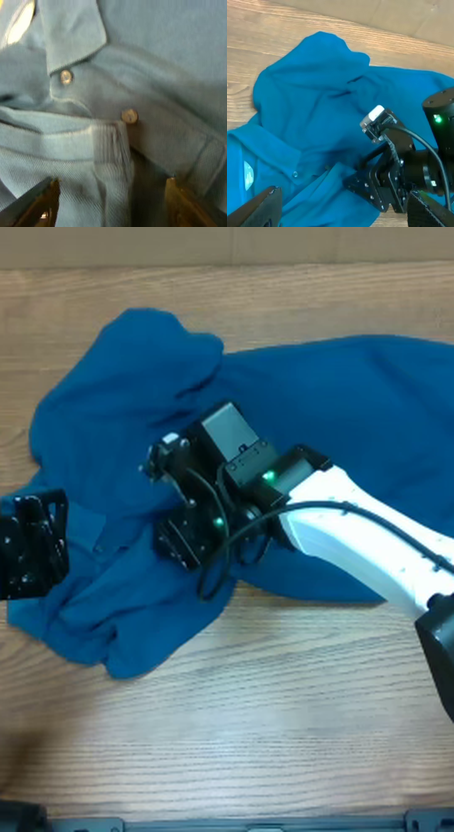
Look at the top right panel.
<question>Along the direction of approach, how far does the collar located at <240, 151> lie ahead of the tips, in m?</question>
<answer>0.239 m in the pointing direction.</answer>
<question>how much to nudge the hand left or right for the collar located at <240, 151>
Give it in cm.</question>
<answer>About 18.3 cm left, I think.</answer>
